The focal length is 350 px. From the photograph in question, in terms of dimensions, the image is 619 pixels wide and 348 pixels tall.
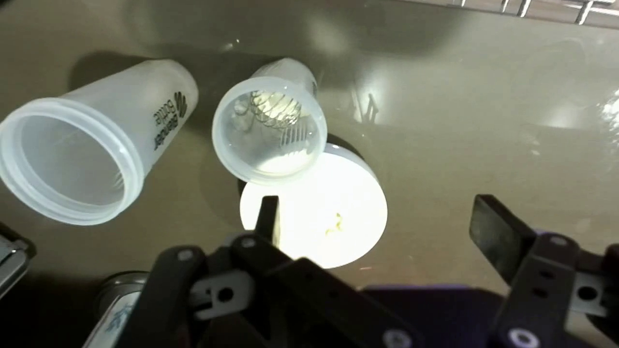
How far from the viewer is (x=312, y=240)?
430mm

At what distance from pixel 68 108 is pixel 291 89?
0.481 feet

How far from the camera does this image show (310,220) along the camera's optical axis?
1.359 feet

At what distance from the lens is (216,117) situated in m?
0.281

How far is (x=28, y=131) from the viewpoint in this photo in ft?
0.789

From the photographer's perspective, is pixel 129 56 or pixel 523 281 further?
pixel 129 56

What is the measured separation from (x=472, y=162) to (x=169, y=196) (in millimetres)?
390

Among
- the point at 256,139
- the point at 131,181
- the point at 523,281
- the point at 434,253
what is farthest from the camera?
the point at 434,253

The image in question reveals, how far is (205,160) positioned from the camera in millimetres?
444

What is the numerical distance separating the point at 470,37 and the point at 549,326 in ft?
1.158

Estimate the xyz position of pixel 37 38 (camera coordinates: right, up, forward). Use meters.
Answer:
(-0.289, 0.144, 0.376)

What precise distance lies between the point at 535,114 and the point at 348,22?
0.233 metres

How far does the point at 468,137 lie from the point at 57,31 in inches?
18.20

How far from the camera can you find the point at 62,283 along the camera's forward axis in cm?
57.1

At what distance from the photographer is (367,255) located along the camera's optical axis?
0.517 metres

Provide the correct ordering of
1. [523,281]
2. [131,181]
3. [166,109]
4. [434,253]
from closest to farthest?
1. [523,281]
2. [131,181]
3. [166,109]
4. [434,253]

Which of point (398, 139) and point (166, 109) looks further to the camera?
point (398, 139)

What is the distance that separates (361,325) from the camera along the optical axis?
0.238ft

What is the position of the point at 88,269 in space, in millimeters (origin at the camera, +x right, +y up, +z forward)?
(-347, -146, 552)

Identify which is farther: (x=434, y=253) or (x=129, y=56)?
(x=434, y=253)

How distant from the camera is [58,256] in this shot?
540 millimetres

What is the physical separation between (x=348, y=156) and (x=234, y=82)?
0.149 metres

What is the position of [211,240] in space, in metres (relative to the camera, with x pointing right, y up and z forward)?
(-0.144, -0.094, 0.512)
